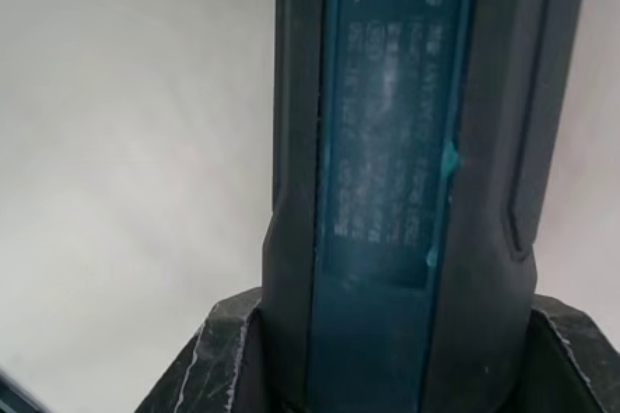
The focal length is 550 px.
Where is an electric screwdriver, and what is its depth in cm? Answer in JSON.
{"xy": [427, 18], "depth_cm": 5.6}
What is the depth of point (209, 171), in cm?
9.6
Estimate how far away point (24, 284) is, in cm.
11.2
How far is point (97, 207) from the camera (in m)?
0.103
